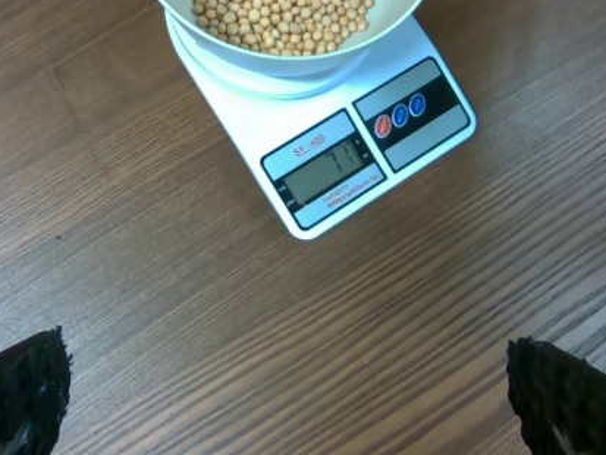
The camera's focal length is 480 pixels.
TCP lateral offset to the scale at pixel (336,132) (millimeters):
right by 24
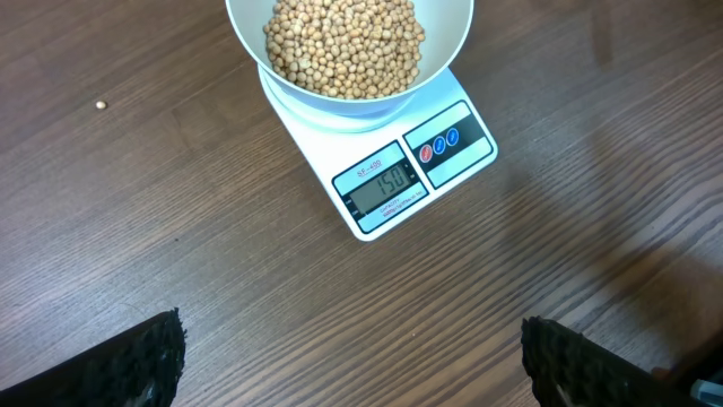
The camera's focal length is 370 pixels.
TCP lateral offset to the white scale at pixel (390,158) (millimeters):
right by 24
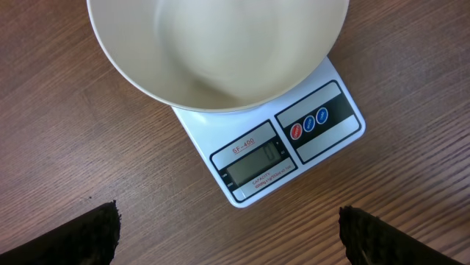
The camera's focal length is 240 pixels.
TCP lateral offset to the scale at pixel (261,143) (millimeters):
right by 26
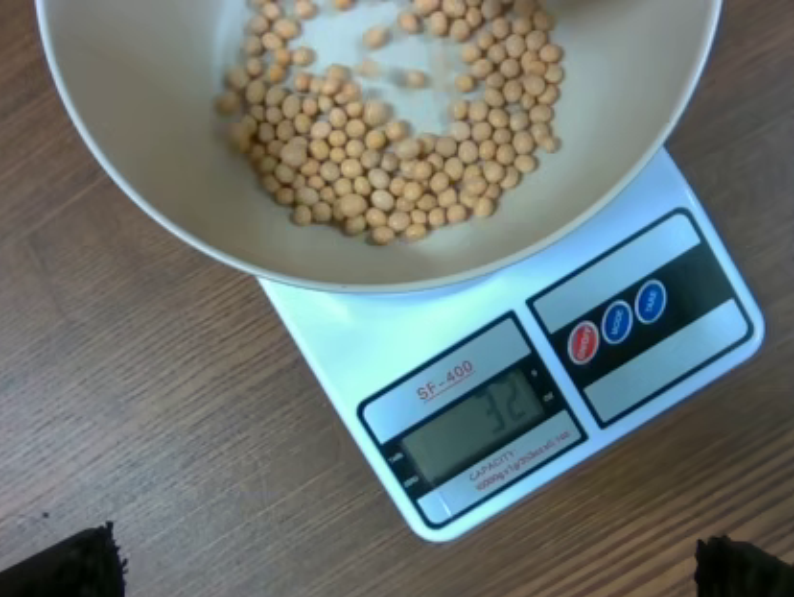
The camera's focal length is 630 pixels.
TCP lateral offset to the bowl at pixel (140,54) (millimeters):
left by 82
